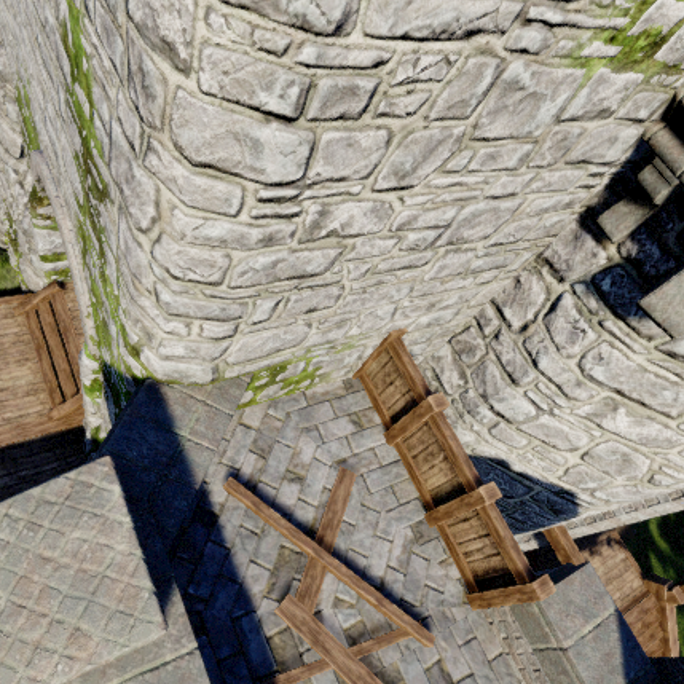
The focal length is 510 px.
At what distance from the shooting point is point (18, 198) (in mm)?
9592

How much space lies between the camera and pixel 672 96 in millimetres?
4698

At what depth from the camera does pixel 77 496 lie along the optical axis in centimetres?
350

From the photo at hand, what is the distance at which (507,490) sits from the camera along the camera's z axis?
900cm

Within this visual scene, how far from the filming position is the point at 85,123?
4432 millimetres

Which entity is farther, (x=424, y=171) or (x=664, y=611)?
(x=664, y=611)

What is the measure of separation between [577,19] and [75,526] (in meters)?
4.60

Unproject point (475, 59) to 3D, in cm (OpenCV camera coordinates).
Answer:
(75, -160, 319)

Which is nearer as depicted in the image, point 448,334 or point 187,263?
point 187,263

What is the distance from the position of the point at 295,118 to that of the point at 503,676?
21.1ft

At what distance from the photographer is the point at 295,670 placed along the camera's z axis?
5076mm

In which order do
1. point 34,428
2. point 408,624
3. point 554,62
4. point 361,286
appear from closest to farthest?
1. point 554,62
2. point 361,286
3. point 408,624
4. point 34,428

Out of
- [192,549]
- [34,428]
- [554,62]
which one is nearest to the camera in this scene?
[554,62]

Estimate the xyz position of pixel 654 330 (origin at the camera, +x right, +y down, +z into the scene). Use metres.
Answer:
(3.29, -0.07, 5.77)

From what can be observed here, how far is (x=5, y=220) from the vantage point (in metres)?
10.7

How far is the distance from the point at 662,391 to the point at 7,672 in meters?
6.99

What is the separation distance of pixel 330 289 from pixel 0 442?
749 cm

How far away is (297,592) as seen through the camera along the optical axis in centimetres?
551

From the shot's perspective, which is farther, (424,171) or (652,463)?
(652,463)

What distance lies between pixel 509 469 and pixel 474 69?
6.71 meters

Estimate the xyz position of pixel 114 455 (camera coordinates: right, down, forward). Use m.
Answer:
(-2.18, 1.09, 4.60)

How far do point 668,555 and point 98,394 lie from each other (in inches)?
883

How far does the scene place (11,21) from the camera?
680cm
